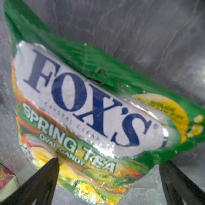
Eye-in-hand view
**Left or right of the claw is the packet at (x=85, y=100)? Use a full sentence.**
Relative to my fingers, the packet at (x=85, y=100) is on my left.

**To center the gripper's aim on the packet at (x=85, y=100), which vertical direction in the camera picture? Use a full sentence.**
The gripper, to aim squarely at the packet at (x=85, y=100), must move in the image up.

